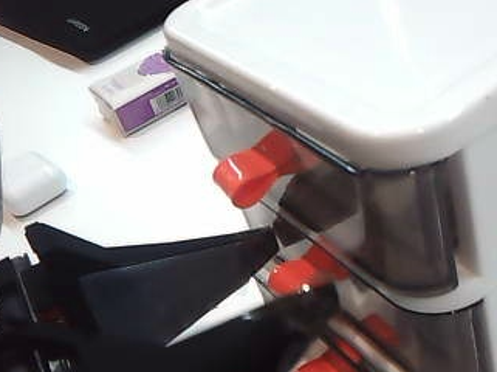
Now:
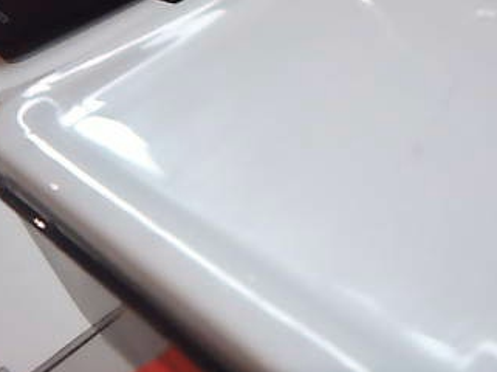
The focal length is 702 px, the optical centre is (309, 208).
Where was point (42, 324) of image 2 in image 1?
hidden
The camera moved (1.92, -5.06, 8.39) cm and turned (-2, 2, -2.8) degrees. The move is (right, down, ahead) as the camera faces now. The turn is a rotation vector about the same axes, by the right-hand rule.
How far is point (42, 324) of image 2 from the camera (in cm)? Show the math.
Same point in image 1: hidden, so can't triangulate
Depth by eye ≈ 32.8 cm
